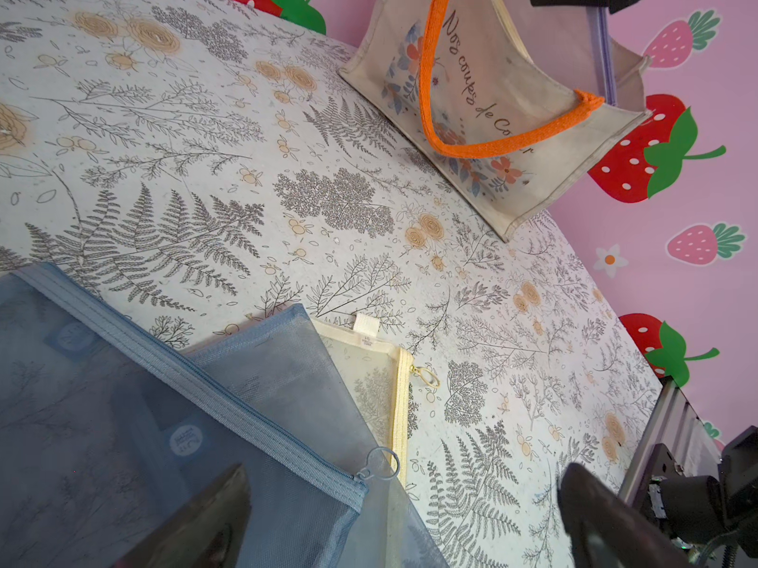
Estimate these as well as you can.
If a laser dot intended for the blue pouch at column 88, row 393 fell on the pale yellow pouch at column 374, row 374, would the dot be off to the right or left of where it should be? Right
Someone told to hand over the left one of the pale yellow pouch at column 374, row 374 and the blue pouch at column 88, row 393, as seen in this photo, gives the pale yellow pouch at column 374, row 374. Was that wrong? Yes
